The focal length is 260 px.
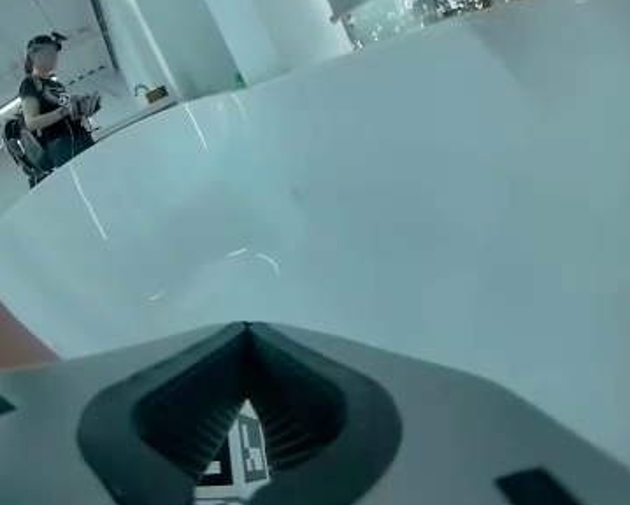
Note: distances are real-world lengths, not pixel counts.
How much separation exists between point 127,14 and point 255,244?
204.9cm

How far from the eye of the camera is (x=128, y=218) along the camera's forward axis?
655 millimetres

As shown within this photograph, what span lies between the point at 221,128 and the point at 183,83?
1.238 meters

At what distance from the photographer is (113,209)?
2.053ft

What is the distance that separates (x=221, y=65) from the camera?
0.901 metres

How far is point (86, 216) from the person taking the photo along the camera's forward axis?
22.59 inches

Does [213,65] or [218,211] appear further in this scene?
[213,65]

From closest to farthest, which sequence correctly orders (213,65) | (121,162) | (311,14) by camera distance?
1. (311,14)
2. (121,162)
3. (213,65)

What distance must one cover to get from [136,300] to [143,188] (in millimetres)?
337

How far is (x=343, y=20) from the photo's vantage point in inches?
17.24

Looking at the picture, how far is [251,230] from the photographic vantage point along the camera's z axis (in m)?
0.732

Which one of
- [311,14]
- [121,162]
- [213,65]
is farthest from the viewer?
[213,65]

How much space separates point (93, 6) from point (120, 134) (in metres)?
2.925

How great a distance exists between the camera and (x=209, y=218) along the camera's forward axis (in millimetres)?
748

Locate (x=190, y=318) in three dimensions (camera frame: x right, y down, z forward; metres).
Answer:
(-0.289, 0.169, 0.602)

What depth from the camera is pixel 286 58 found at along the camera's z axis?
406 mm

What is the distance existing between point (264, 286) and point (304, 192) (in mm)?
258

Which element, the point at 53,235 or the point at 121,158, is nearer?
the point at 53,235

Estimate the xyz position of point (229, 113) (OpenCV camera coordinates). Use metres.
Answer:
(-0.196, -0.326, 0.541)

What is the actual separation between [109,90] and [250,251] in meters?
4.850

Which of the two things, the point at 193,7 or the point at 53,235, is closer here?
the point at 53,235

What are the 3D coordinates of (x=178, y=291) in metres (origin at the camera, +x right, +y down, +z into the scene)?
(-0.367, 0.123, 0.679)

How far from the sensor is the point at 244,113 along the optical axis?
1.586 feet
